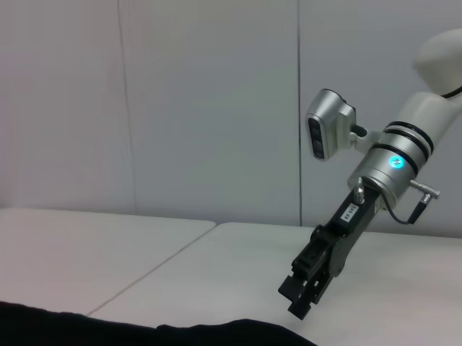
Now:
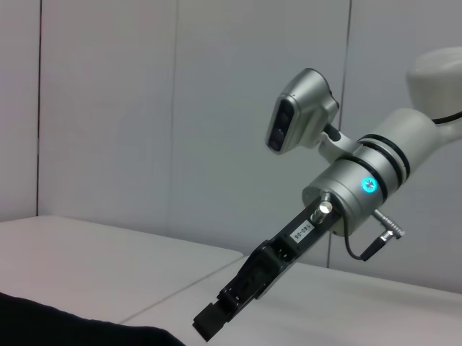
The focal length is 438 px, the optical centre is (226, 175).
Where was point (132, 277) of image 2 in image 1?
[102, 261]
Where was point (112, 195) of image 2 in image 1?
[72, 179]
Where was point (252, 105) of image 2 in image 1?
[207, 69]
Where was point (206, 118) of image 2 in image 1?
[160, 88]
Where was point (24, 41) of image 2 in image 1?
out of view
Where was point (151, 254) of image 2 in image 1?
[121, 235]
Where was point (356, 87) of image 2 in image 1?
[312, 39]
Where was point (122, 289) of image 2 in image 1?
[92, 276]
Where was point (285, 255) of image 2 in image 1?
moved
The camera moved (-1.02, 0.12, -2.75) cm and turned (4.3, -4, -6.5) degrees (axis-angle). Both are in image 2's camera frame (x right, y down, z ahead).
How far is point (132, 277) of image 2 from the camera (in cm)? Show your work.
In image 1: (102, 261)
Lens distortion: small
Corrected for the turn = (102, 261) rotated by (-4.3, 4, 6.5) degrees = (122, 281)
Disparity in x = 122 − 132 = -10 px
Pixels from centre = 122 − 226 = -104 px
Depth = (focal length × move right − pixels from centre × move ahead) ÷ disparity = (438 × (-1.02) − (-104) × (-2.75)) ÷ (-10) = (-446.76 − 286) ÷ (-10) = -732.76 ÷ (-10) = 73.3 cm
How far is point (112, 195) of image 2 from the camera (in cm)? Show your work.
In image 1: (72, 179)
Lens distortion: small
Corrected for the turn = (72, 179) rotated by (-4.3, 4, 6.5) degrees = (104, 196)
Disparity in x = 104 − 112 = -8 px, too small to triangulate
Depth by eye ≈ 110.0 cm
